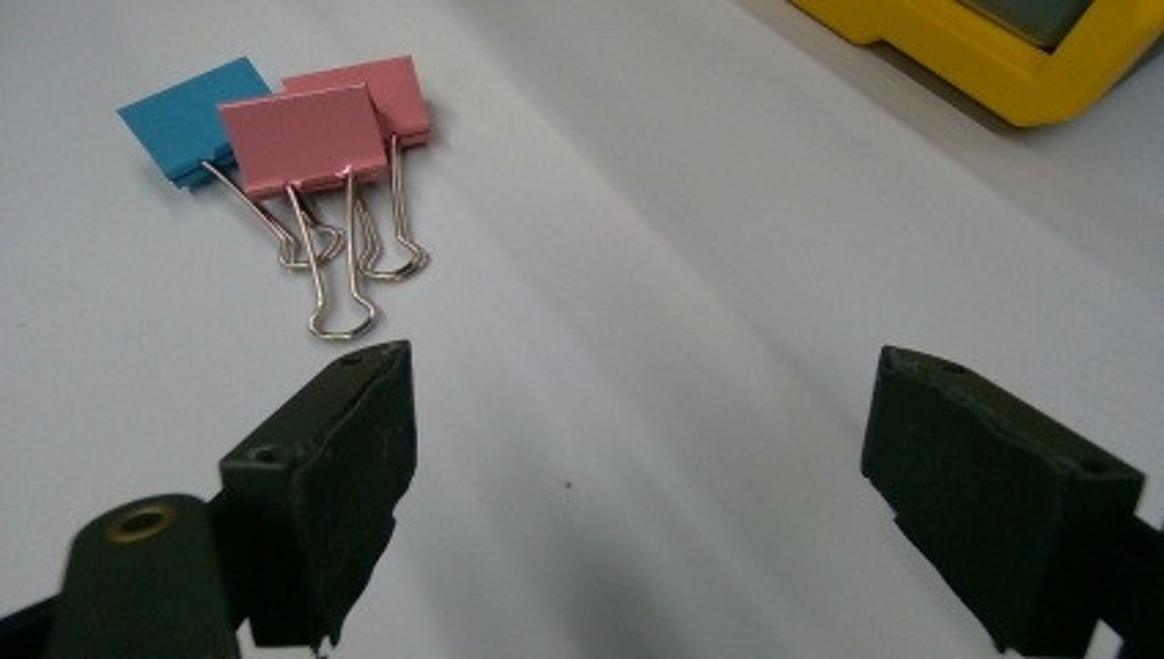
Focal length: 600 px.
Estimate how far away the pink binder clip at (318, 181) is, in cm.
17.5
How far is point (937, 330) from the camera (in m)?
0.167
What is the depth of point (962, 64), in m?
0.206
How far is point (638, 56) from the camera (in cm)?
22.8
